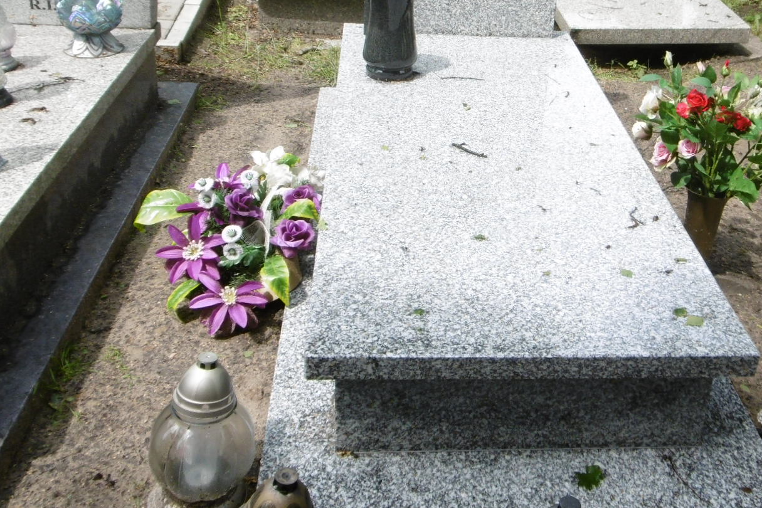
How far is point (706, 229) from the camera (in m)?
2.360
